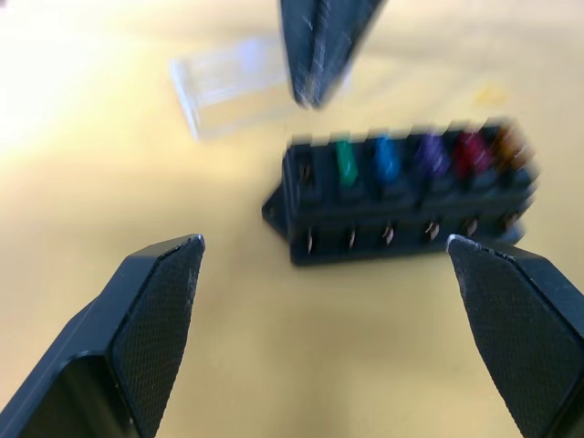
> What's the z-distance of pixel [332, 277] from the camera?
15 cm
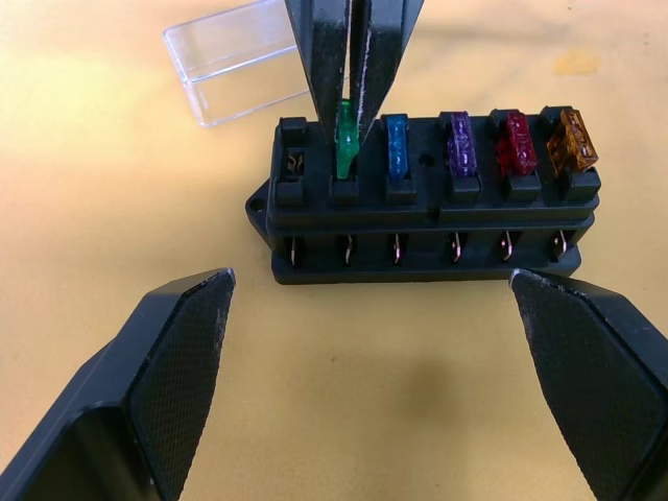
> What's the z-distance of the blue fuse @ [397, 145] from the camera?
12 cm
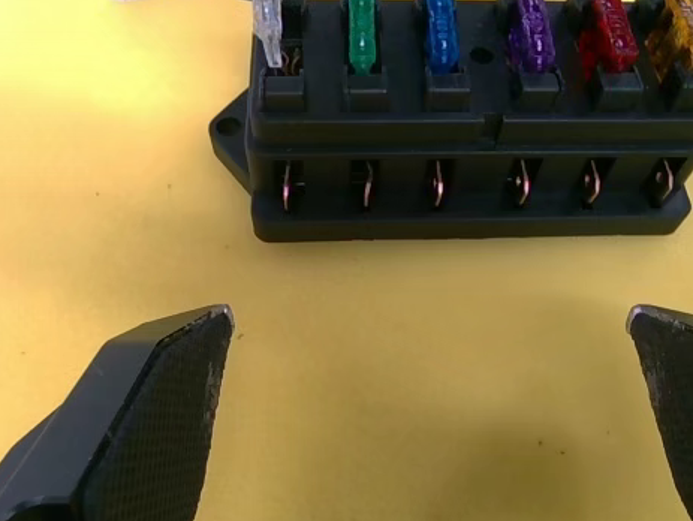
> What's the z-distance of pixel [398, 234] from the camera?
13 cm
